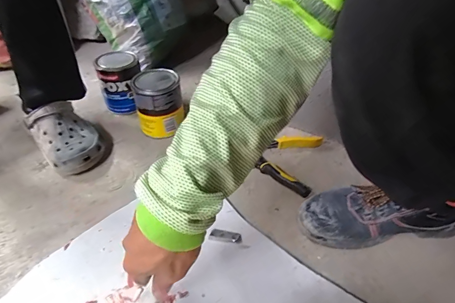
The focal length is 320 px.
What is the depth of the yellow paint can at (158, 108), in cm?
73.0
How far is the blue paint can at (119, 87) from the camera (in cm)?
80.2
